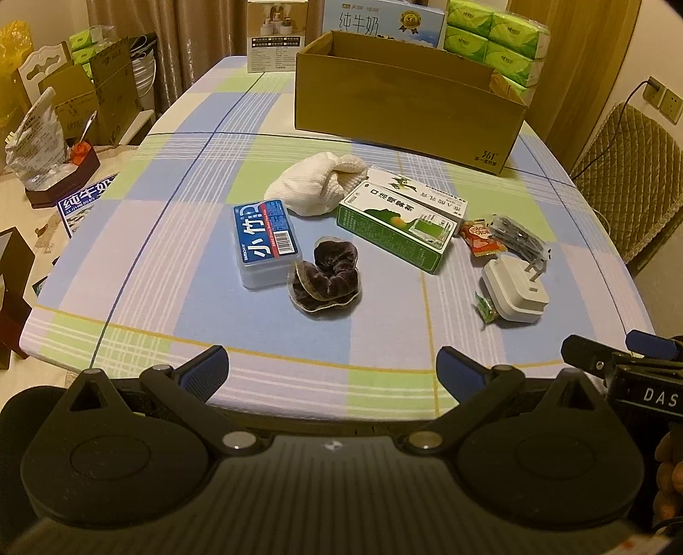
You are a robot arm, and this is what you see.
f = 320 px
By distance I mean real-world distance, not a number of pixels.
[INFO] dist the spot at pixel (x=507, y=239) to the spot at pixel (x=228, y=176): 34.9 cm
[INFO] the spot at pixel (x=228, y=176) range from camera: 37.7 cm
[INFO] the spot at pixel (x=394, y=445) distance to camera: 5.9 cm
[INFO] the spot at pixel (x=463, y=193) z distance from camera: 40.3 cm
